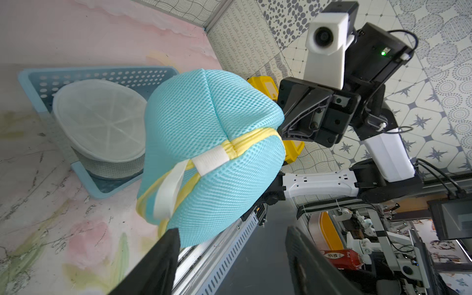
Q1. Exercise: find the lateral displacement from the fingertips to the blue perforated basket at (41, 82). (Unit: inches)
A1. Roughly 12.1 in left.

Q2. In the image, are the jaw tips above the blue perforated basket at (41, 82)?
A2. No.

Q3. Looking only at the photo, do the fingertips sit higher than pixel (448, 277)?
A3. Yes.

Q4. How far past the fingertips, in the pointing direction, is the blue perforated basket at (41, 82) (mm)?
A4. Something like 218 mm.

